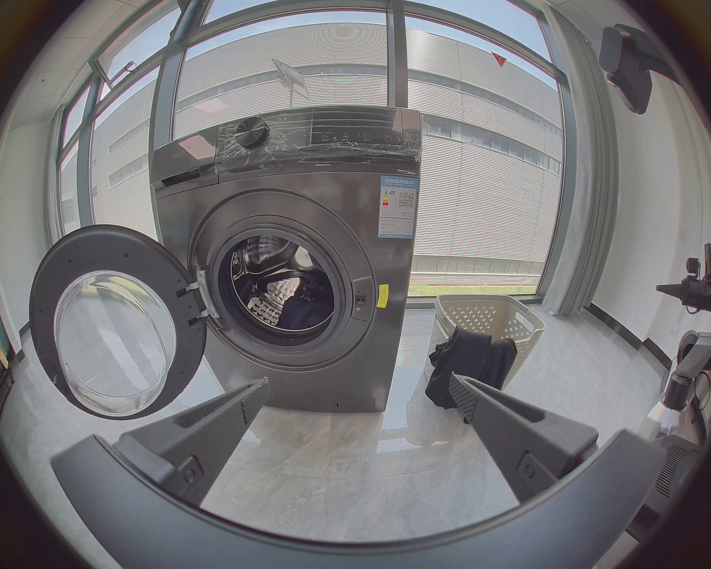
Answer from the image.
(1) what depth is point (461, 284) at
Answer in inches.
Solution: I'd estimate 51.4 in.
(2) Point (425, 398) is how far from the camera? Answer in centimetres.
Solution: That's 65.1 cm.
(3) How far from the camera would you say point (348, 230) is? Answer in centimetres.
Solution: The depth is 34.4 cm.
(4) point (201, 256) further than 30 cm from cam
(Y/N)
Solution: Y
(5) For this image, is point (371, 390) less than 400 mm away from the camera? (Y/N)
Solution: N
